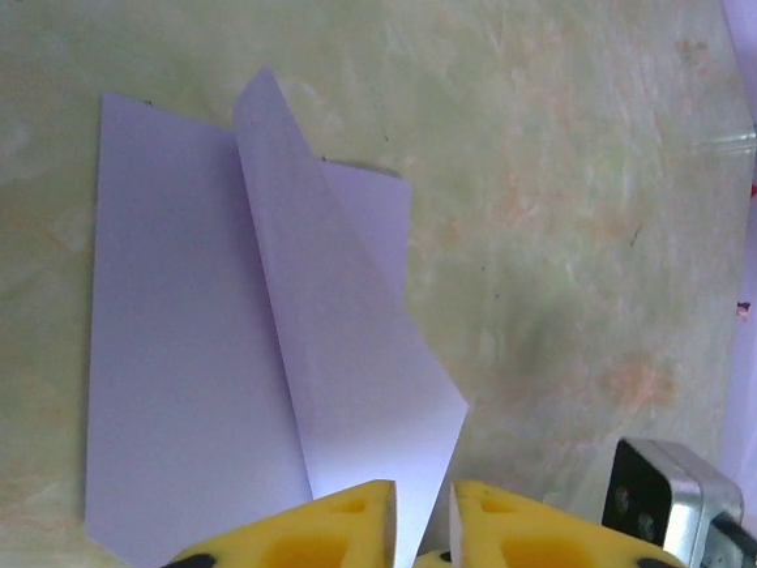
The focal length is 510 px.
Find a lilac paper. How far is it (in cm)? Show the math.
Location: (196, 453)
Edges: (92, 333), (276, 333)
Size in the image = 276 - 92 = 184 px
True size ≈ 4.7 cm
Depth = focal length · true size / size in the image = 510 · 4.7 / 184 = 13.0 cm
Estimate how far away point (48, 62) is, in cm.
10.8
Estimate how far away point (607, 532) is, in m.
0.071
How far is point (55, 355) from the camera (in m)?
0.111
